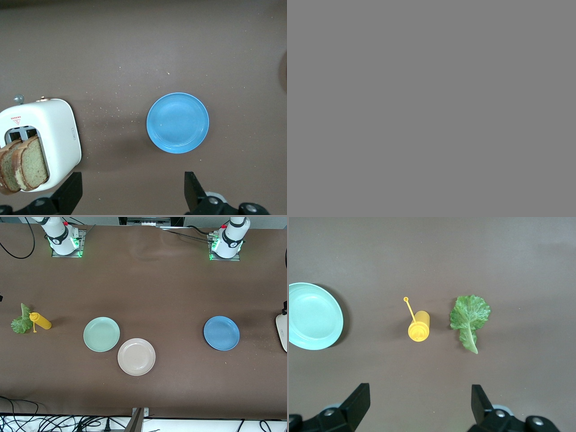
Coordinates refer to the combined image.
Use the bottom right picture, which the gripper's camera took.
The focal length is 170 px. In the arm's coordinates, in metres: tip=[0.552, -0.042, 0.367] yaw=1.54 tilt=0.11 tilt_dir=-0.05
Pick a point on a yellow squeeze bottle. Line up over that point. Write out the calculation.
Yellow squeeze bottle: at (418, 326)
Going straight down, the gripper lands at: (427, 329)
Offset right in the picture ≈ -0.019 m
Offset up in the picture ≈ 0.009 m
Picture right, in the arm's axes = (cos(yaw), sin(yaw)) = (cos(1.54), sin(1.54)) = (0.031, 1.000)
Picture up, in the arm's axes = (-sin(yaw), cos(yaw)) = (-1.000, 0.031)
Move = offset right * picture right + offset up * picture up = -0.019 * (0.031, 1.000) + 0.009 * (-1.000, 0.031) = (-0.010, -0.019) m
New position = tip + move = (0.552, -0.042) + (-0.010, -0.019) = (0.542, -0.061) m
Distance to move = sqrt((-0.010)^2 + (-0.019)^2) = 0.021 m
Lined up to begin with (within 0.02 m)? 0.021 >= 0.02, so no
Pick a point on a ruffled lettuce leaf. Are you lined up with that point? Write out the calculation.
Ruffled lettuce leaf: at (469, 320)
Going straight down, the gripper lands at: (427, 329)
Offset right in the picture ≈ 0.119 m
Offset up in the picture ≈ -0.004 m
Picture right, in the arm's axes = (cos(yaw), sin(yaw)) = (cos(1.54), sin(1.54)) = (0.031, 1.000)
Picture up, in the arm's axes = (-sin(yaw), cos(yaw)) = (-1.000, 0.031)
Move = offset right * picture right + offset up * picture up = 0.119 * (0.031, 1.000) + (-0.004) * (-1.000, 0.031) = (0.008, 0.119) m
New position = tip + move = (0.552, -0.042) + (0.008, 0.119) = (0.560, 0.077) m
Distance to move = sqrt(0.008^2 + 0.119^2) = 0.119 m
Lined up (within 0.02 m)? 0.119 >= 0.02, so no
